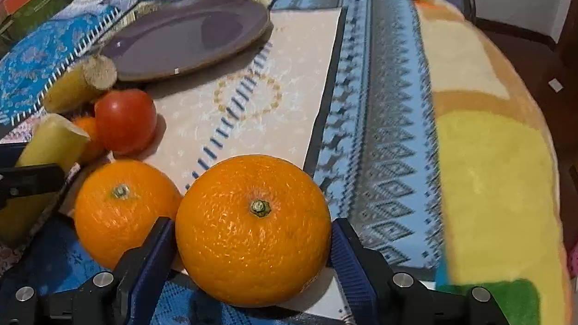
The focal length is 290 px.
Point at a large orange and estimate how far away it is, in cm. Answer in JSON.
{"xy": [254, 219], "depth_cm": 9.9}
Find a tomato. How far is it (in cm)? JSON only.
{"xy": [124, 115], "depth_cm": 17.9}
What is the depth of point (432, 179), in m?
0.15
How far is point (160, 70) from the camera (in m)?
0.25
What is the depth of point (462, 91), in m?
0.19
